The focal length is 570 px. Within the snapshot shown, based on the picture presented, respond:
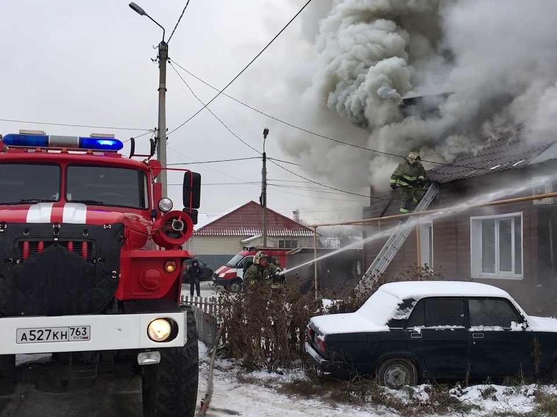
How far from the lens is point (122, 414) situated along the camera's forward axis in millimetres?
5713

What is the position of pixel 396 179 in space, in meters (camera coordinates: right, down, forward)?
(2.84, -0.70, 13.57)

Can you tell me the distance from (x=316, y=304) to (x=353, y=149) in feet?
37.1

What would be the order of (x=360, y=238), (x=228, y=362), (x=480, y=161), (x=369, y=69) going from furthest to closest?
1. (x=360, y=238)
2. (x=369, y=69)
3. (x=480, y=161)
4. (x=228, y=362)

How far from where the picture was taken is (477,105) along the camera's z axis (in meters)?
14.8

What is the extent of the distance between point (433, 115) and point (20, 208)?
43.4 ft

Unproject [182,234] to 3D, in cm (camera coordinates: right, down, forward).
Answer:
(-83, 22, 501)

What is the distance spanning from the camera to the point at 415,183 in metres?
13.6

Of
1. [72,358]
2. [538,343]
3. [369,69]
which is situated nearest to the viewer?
[72,358]

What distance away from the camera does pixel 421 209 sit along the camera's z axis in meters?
13.2

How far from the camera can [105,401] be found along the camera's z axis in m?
6.32

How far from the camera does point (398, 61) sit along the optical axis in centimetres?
1652

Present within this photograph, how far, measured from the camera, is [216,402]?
20.1 ft

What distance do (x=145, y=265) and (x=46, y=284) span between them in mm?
735

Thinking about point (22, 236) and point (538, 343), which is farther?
point (538, 343)

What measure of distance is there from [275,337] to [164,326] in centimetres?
349

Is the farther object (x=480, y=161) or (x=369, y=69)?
(x=369, y=69)

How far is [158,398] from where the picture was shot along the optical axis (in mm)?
4726

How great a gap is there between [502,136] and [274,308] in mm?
8791

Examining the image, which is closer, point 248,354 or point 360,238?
point 248,354

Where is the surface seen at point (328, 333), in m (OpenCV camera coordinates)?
(0.57, 1.41, 6.43)

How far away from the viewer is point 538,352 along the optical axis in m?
6.46

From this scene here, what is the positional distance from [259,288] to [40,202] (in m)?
3.58
